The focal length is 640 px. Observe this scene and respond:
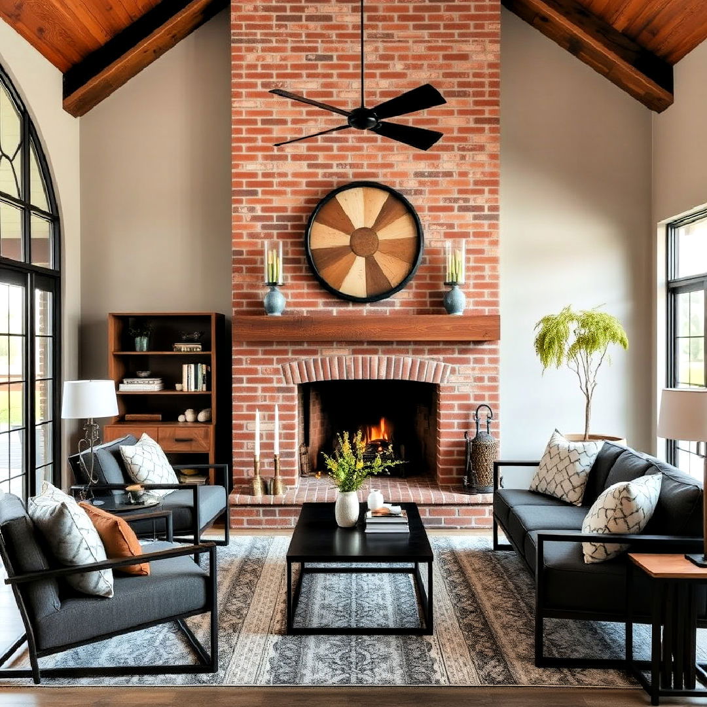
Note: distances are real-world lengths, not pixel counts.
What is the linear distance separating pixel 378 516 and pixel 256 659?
3.66 ft

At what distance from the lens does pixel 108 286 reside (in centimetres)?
574

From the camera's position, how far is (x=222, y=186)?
5707mm

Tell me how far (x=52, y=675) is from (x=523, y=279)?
14.7 feet

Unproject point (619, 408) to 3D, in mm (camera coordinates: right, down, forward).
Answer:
(2334, 479, 5609)

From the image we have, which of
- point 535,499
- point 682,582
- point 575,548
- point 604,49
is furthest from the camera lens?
point 604,49

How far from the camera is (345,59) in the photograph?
5.19 metres

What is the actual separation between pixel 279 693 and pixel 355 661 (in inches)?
16.0

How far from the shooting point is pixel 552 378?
5.63m

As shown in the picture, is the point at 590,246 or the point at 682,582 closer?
the point at 682,582

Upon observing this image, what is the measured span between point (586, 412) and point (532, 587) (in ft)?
5.91

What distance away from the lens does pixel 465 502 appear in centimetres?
502

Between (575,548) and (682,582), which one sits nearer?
(682,582)

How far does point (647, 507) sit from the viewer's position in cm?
298

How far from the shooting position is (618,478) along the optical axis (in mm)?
3656

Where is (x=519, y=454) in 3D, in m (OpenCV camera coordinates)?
(1.47, 0.89, 5.65)

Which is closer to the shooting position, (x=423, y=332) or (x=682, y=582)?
(x=682, y=582)

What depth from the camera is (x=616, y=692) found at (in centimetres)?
272

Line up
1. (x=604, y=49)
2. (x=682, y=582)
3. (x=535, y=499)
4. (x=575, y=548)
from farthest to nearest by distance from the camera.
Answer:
(x=604, y=49)
(x=535, y=499)
(x=575, y=548)
(x=682, y=582)

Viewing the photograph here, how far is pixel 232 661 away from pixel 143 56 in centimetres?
483

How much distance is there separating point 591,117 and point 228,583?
4.79m

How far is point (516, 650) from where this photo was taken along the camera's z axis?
308 centimetres

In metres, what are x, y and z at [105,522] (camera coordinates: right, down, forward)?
(-1.10, 0.75, 2.84)
